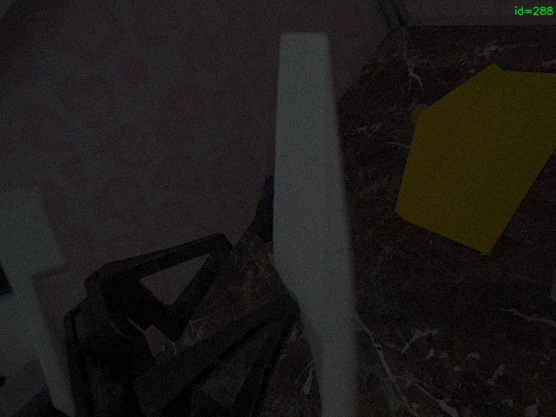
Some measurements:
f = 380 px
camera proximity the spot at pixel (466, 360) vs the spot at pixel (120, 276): the spot at pixel (120, 276)
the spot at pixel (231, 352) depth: 172 mm
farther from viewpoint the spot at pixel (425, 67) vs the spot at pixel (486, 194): the spot at pixel (425, 67)
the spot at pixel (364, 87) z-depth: 652 mm
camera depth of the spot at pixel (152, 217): 630 mm
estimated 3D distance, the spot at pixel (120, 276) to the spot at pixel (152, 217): 404 mm
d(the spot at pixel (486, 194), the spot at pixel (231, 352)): 349 mm
